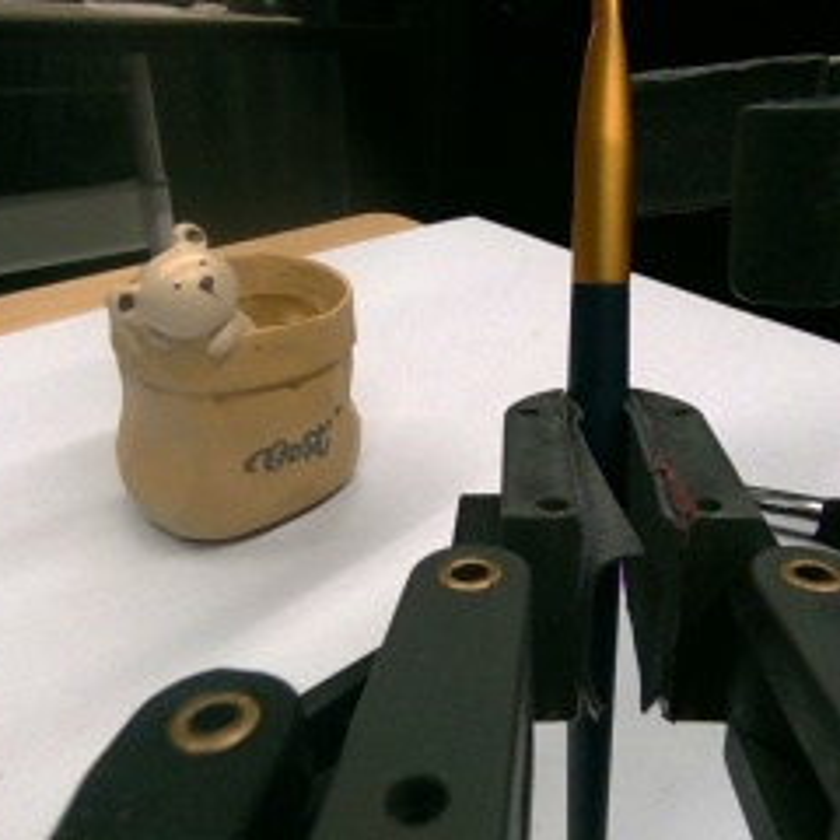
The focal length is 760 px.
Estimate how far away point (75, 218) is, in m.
1.581
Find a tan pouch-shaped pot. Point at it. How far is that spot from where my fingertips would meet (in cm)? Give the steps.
Where the fingertips would meet: pixel (587, 471), depth ≈ 11.4 cm
Tan pouch-shaped pot: pixel (239, 425), depth ≈ 23.9 cm
Forward = object depth − fingertip depth = 23.9 − 11.4 = 12.5 cm
Right of the fingertips ≈ -9.9 cm
Down from the fingertips ≈ -0.6 cm
Straight-line distance = √(forward² + right² + down²) = √(12.5² + (-9.9)² + (-0.6)²) = 16.0 cm
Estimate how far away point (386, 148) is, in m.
1.454
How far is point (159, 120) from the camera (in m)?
1.580
